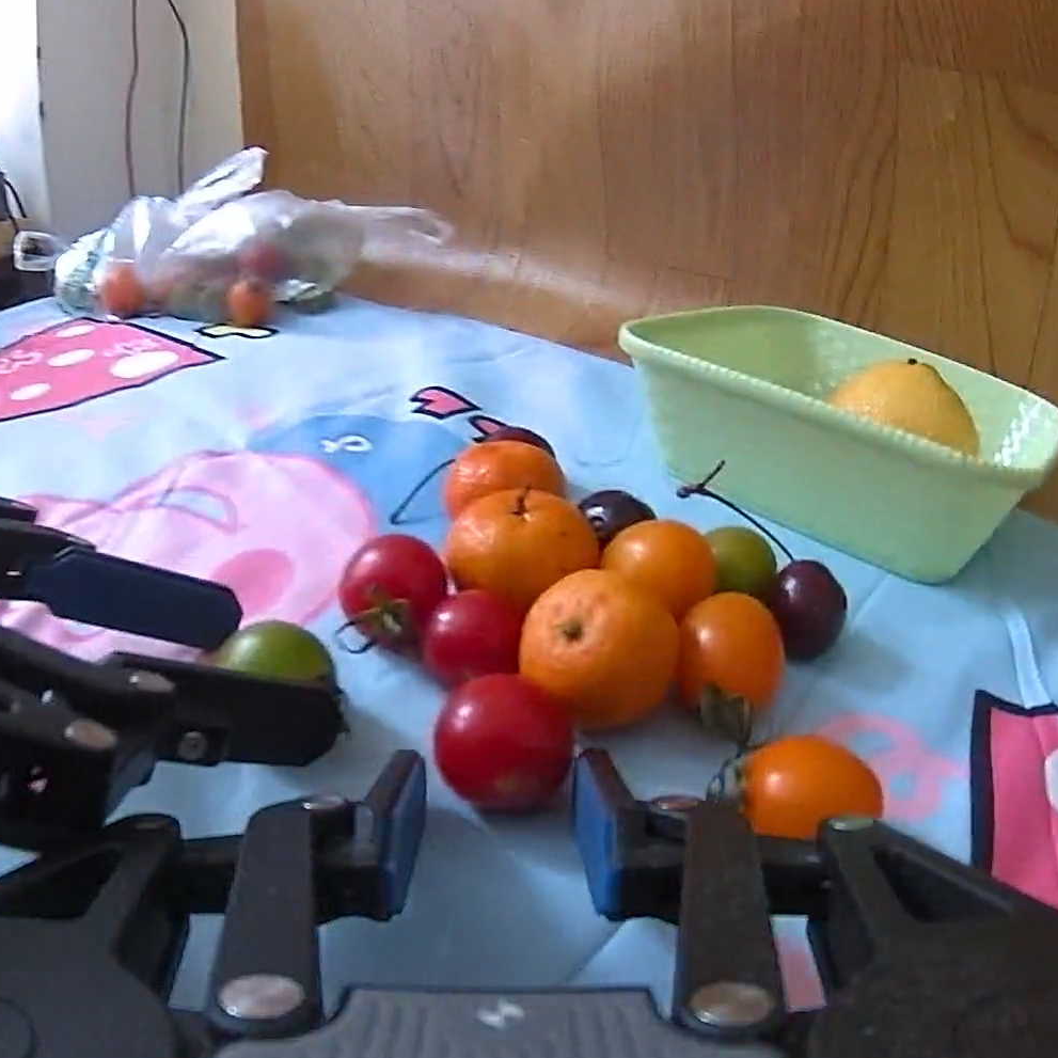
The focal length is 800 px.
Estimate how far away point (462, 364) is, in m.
0.409
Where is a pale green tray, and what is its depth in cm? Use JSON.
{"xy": [737, 384], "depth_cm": 25.0}
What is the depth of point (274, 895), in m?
0.072
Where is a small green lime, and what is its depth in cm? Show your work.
Location: (268, 649)
Edges: (227, 642), (331, 657)
Apparent span = √((331 - 227)² + (657 - 642)²) = 105 px
Real span ≈ 2.4 cm
Distance = focal length × real span / apparent span = 800 × 2.4 / 105 = 18.3 cm
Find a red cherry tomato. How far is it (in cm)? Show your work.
Location: (505, 736)
Edges: (433, 743), (572, 743)
Apparent span = 572 - 433 = 139 px
Real span ≈ 2.7 cm
Distance = focal length × real span / apparent span = 800 × 2.7 / 139 = 15.5 cm
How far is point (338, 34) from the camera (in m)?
0.513
